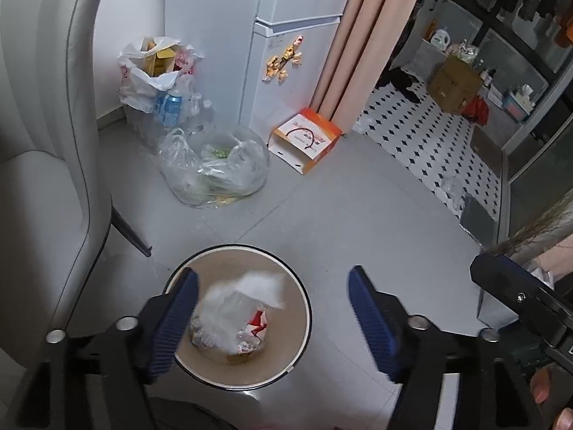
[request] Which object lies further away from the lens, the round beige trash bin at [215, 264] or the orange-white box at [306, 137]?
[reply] The orange-white box, it's more distant.
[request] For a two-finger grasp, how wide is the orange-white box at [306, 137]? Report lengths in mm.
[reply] 217mm
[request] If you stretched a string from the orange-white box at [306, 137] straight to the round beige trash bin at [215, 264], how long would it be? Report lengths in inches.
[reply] roughly 30.0in
